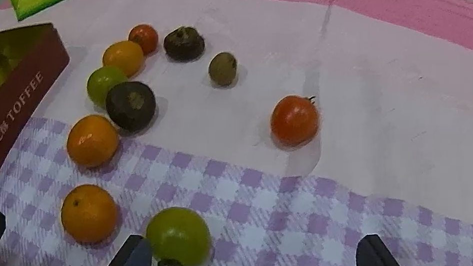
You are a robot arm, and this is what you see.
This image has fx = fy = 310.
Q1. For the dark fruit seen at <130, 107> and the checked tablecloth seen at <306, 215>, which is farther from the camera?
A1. dark fruit

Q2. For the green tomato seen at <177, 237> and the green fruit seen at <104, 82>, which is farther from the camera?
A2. green fruit

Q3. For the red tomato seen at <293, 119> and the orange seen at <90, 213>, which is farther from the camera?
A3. red tomato

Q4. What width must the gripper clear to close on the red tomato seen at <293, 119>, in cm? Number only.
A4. 3.4

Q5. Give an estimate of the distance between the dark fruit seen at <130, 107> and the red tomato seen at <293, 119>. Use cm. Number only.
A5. 11.6

